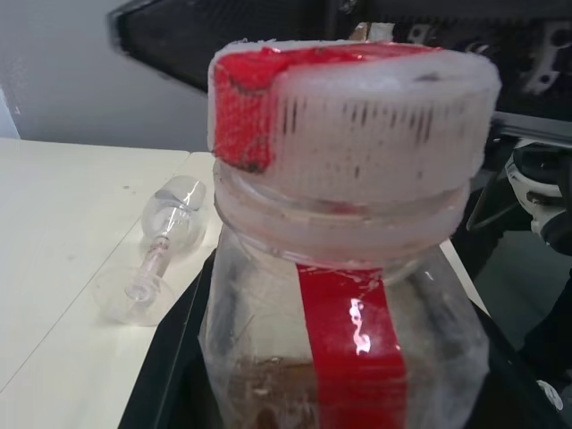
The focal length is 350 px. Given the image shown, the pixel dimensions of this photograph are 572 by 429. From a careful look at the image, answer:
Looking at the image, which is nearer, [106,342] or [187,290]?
[187,290]

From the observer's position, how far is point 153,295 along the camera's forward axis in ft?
0.993

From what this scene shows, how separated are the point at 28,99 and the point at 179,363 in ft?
2.659

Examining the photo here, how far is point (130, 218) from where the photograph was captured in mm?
445

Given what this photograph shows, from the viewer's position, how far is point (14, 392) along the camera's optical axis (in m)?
0.253

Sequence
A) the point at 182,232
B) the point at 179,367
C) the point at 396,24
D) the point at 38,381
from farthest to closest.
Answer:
1. the point at 182,232
2. the point at 38,381
3. the point at 396,24
4. the point at 179,367

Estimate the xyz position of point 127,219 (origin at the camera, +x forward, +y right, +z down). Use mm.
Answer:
(443, -200, 5)

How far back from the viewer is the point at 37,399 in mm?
250

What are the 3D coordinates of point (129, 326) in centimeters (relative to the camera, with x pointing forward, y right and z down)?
(30.7, -13.7, 9.7)

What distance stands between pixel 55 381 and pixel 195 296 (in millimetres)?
270

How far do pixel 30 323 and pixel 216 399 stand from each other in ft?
1.072

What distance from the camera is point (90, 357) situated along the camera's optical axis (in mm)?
279

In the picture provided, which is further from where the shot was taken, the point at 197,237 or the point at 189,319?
the point at 197,237

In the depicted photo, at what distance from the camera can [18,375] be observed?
26.3cm

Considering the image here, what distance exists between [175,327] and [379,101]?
0.057 meters

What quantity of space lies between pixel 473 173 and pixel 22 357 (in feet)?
1.129

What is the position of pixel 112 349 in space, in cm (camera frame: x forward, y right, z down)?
(28.6, -14.2, 11.0)

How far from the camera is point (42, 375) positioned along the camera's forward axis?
0.264 m

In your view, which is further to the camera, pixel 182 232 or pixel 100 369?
pixel 182 232

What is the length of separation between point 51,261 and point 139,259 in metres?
0.092

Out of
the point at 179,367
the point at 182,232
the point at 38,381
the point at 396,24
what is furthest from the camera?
the point at 182,232

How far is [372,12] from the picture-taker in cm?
9.5

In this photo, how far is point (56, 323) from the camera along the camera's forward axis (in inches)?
12.02
